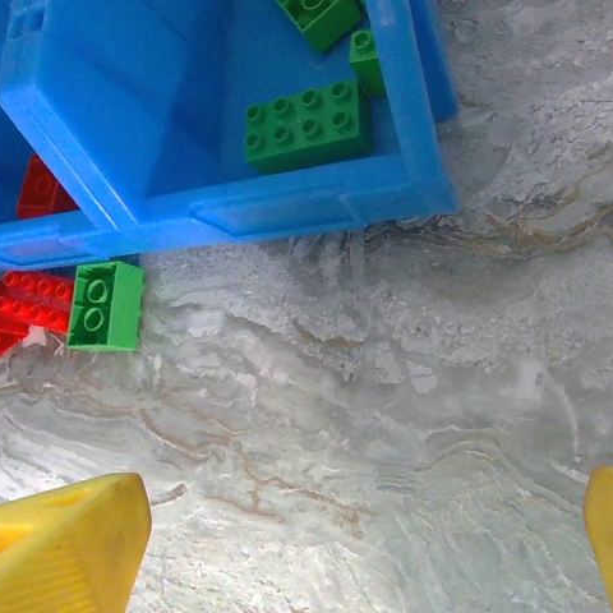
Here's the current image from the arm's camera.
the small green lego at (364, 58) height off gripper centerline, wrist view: Up: 7.8 cm.
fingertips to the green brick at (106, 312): 23.5 cm.
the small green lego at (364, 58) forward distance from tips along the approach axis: 19.2 cm.
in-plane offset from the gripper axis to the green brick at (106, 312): Left: 14.3 cm / down: 4.9 cm.
